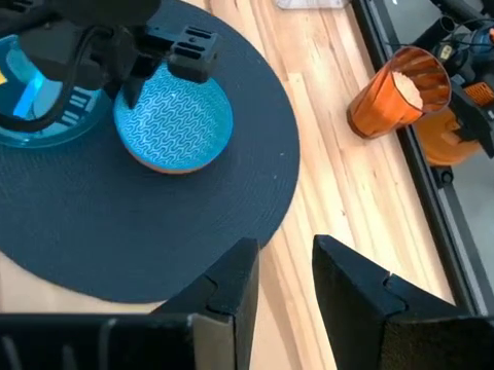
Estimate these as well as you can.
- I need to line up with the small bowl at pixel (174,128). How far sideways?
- Left: 0.097 m
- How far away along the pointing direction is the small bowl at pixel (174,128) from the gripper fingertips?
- 0.248 m
